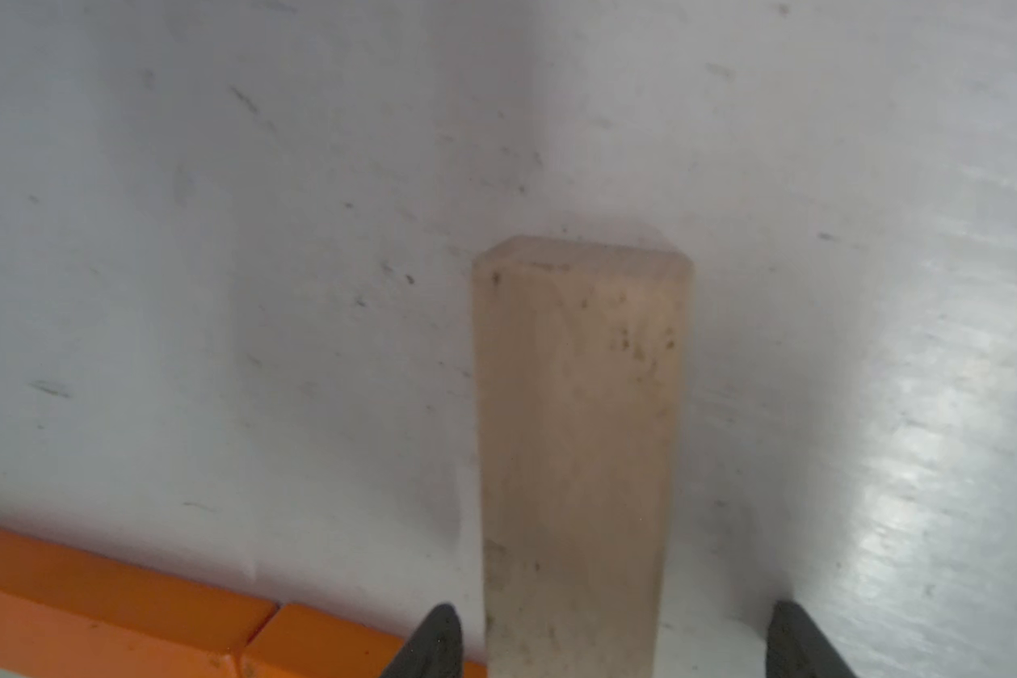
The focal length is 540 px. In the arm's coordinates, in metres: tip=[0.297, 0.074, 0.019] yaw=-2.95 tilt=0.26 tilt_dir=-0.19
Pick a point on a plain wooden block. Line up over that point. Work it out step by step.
Plain wooden block: at (578, 309)
Spot straight below the gripper: (603, 622)
Offset right in the picture ≈ -0.002 m
Offset up in the picture ≈ 0.058 m
Picture right, in the arm's axes = (cos(yaw), sin(yaw)) = (cos(-2.95), sin(-2.95)) = (-0.982, -0.190)
Picture up, in the arm's axes = (-sin(yaw), cos(yaw)) = (0.190, -0.982)
Move = offset right × picture right + offset up × picture up = -0.002 × (-0.982, -0.190) + 0.058 × (0.190, -0.982) = (0.013, -0.057) m
Goal = tip + move = (0.297, 0.074) + (0.013, -0.057) = (0.310, 0.017) m
Length of the move = √(0.013² + (-0.057)²) = 0.058 m
Already lined up (within 0.02 m)? 0.058 ≥ 0.02, so no
